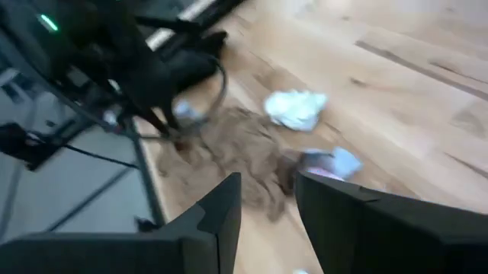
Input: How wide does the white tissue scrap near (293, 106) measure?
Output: 52 mm.
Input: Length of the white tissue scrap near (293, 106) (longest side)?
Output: 76 mm.
